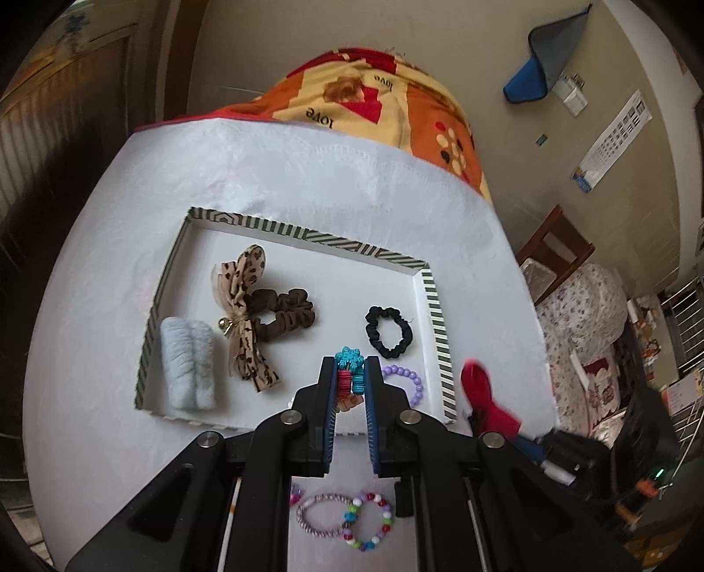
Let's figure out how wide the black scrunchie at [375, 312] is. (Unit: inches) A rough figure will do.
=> Approximately 3 inches.
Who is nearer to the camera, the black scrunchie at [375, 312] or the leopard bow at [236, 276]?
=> It's the leopard bow.
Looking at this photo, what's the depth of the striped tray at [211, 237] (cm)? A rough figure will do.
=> I'd say 29 centimetres.
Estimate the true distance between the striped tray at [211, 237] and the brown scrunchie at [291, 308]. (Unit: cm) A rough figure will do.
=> Best guess: 14 centimetres.
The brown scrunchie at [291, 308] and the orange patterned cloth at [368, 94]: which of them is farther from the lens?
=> Farther: the orange patterned cloth
